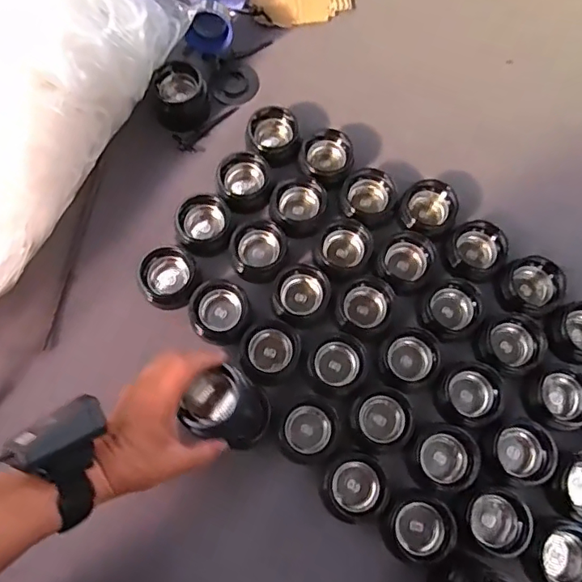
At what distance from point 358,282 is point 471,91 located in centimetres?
33.1

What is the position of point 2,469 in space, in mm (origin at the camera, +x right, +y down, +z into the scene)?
(-195, 120, 356)

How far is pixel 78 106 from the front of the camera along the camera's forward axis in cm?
52.8

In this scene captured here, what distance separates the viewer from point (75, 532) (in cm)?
52.3

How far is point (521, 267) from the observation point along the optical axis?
0.598m

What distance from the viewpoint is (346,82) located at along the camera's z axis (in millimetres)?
696

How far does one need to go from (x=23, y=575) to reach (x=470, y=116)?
720mm

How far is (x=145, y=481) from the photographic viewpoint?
1.407 feet

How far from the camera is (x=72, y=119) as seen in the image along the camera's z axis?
1.732 ft

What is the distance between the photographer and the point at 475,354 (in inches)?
23.02

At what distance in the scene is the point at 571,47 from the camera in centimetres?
69.5

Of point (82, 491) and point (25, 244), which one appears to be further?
point (25, 244)

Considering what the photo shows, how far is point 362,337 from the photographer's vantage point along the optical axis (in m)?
0.590

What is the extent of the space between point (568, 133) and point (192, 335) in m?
0.536

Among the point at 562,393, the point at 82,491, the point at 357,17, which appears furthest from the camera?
the point at 357,17

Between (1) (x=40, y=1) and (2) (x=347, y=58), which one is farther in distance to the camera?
(2) (x=347, y=58)

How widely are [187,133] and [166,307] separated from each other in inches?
8.65

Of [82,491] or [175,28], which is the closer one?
[82,491]

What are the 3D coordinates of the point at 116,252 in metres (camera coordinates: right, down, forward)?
(-0.197, -0.044, 0.595)

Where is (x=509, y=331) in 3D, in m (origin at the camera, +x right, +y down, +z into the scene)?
(0.238, 0.044, 0.585)

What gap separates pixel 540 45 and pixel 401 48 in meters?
0.181

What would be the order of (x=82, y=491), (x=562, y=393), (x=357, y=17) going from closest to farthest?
(x=82, y=491), (x=562, y=393), (x=357, y=17)

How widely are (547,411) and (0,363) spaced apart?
574mm
